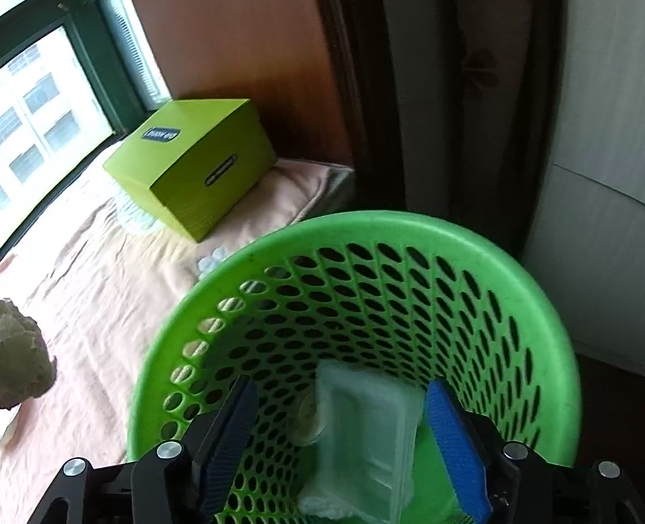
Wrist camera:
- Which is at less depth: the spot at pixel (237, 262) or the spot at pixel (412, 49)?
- The spot at pixel (237, 262)
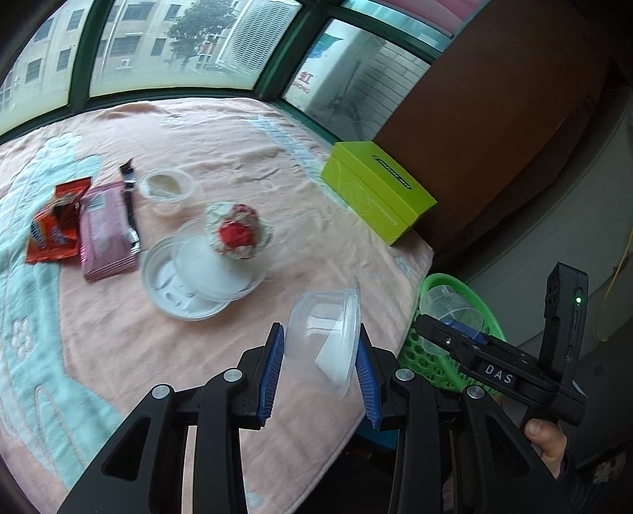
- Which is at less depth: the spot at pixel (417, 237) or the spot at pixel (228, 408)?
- The spot at pixel (228, 408)
